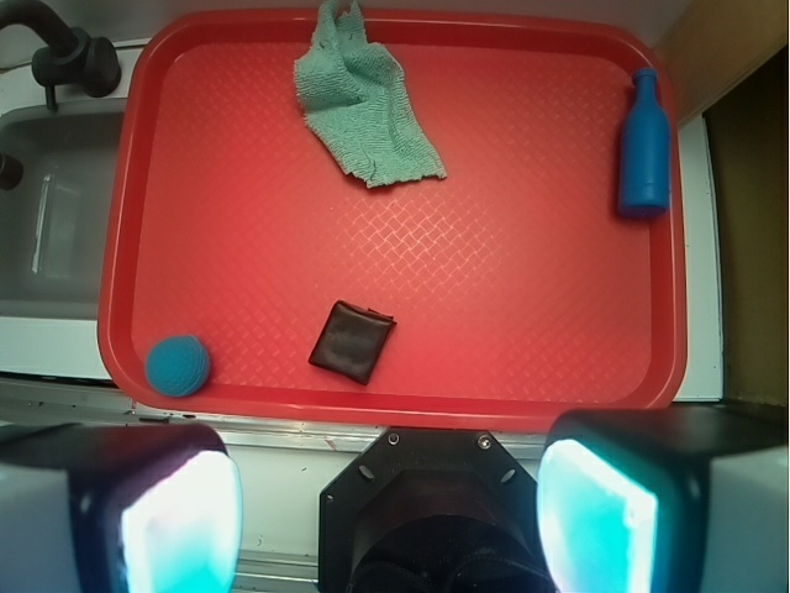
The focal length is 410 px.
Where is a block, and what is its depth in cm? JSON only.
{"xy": [351, 344], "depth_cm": 27.9}
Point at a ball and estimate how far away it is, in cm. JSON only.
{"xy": [180, 366], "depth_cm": 26.8}
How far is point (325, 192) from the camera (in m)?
0.304
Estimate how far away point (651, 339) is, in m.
0.287
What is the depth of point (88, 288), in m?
0.314
